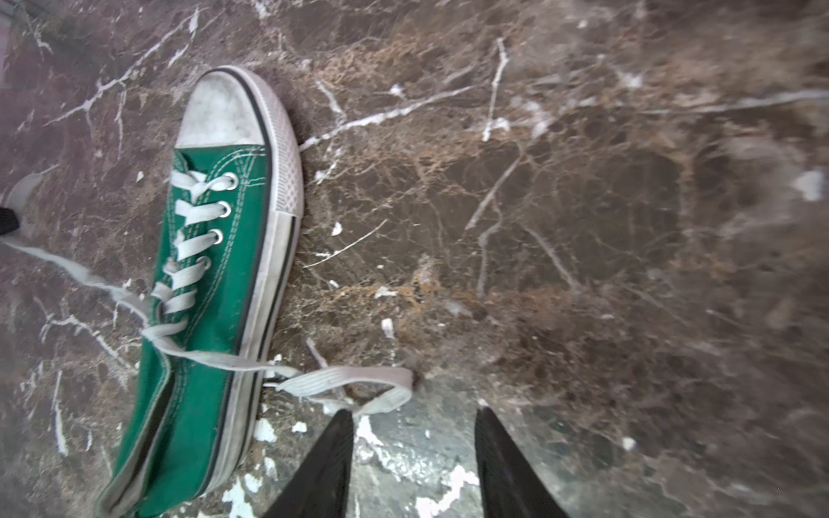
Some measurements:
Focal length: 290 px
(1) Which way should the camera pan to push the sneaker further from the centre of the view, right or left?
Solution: Right
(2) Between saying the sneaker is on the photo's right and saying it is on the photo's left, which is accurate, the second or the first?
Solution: The second
